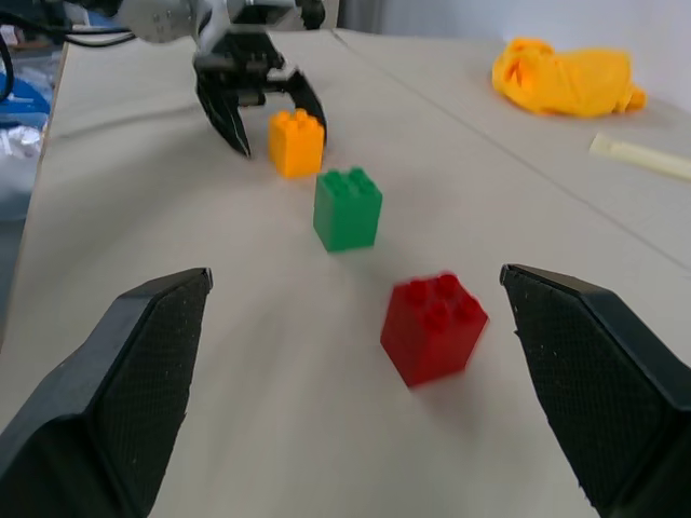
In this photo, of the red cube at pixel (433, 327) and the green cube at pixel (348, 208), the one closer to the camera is the red cube.
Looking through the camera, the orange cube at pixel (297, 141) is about 0.317 metres away.
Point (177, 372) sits 0.080 metres from the camera.
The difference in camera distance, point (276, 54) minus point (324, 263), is 0.083 metres.
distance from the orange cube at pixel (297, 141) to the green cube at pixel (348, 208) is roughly 0.093 metres
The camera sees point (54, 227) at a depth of 0.263 metres.
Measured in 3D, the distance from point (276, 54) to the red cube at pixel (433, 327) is 0.268 metres.
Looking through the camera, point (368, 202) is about 0.256 metres away.
